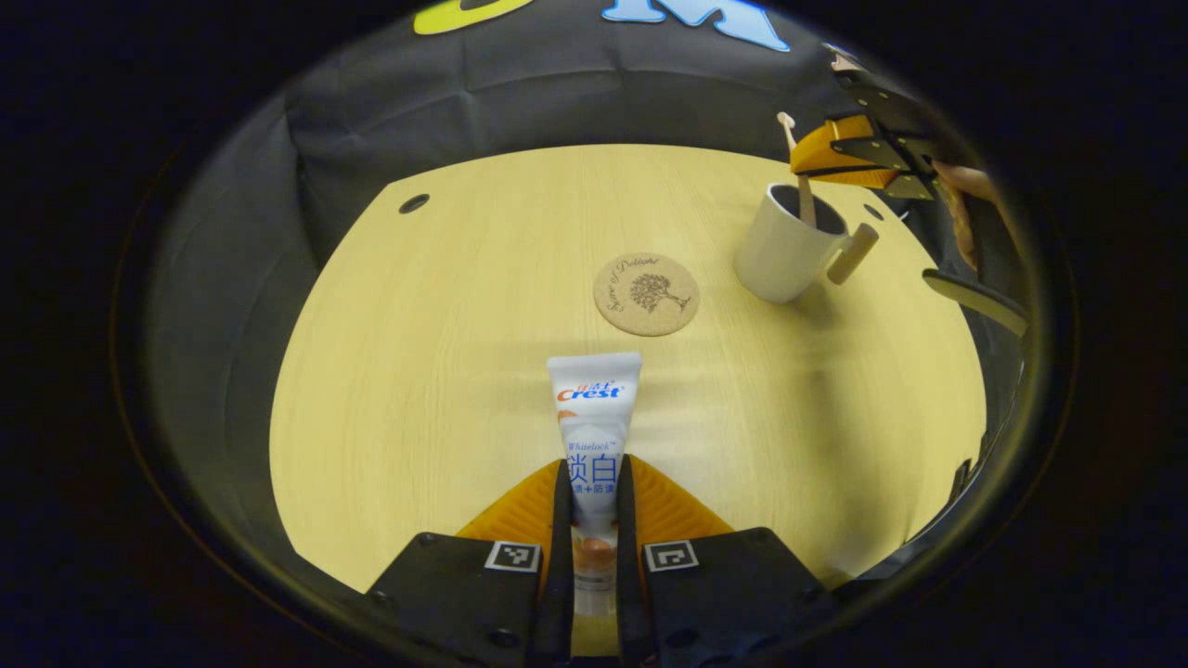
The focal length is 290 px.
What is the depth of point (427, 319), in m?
0.252
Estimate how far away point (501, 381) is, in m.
0.222
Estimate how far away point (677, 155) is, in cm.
41.0
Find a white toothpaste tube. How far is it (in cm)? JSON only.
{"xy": [596, 378], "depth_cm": 14.8}
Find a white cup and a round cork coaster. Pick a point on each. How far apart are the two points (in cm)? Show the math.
White cup: at (785, 251), depth ≈ 19.9 cm
Round cork coaster: at (645, 289), depth ≈ 25.8 cm
Offset across the image ≈ 11.8 cm
Depth offset = 25.8 - 19.9 = 5.9 cm
Distance = sqrt(offset across the image^2 + depth offset^2) = sqrt(11.8^2 + 5.9^2) = 13.2 cm
